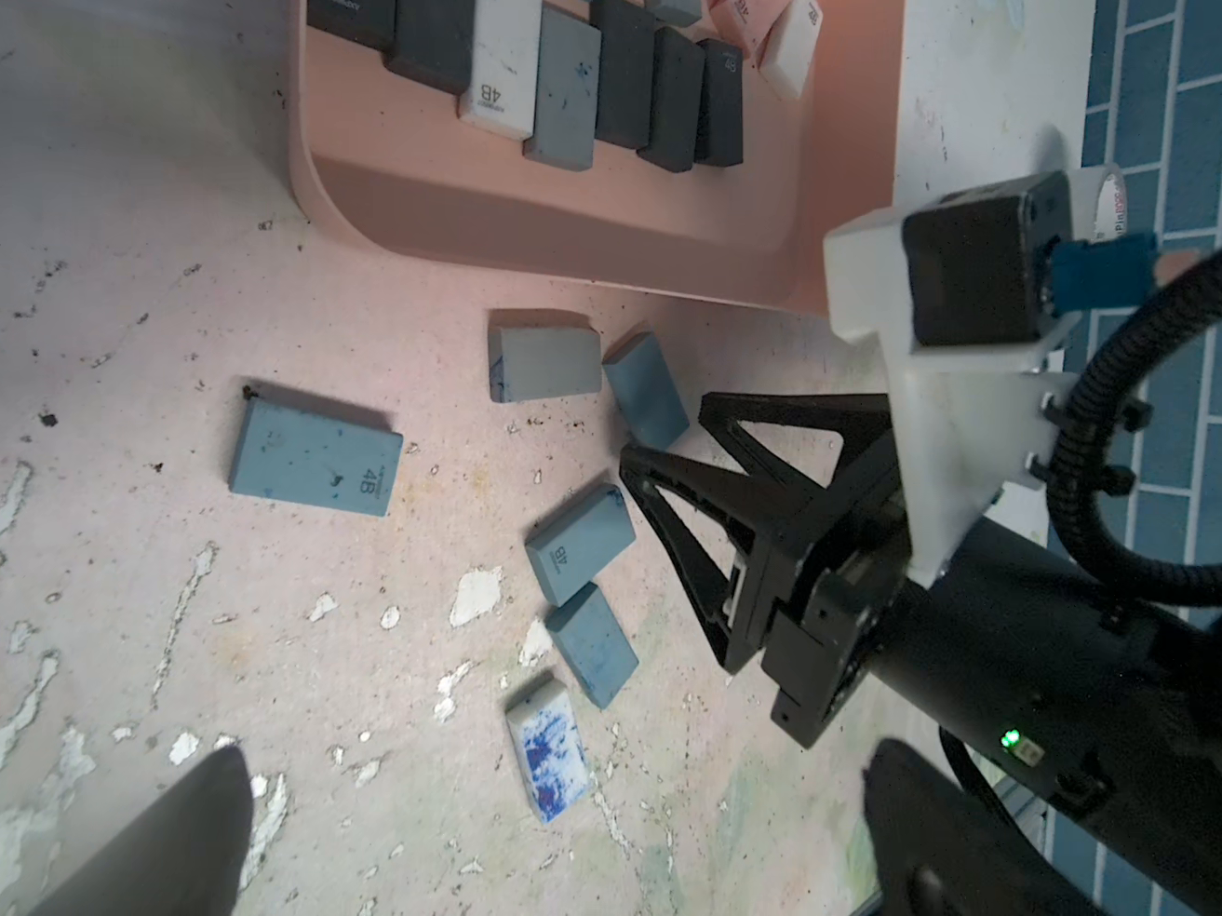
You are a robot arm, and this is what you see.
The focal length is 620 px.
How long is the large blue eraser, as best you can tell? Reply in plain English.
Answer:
Approximately 0.044 m.
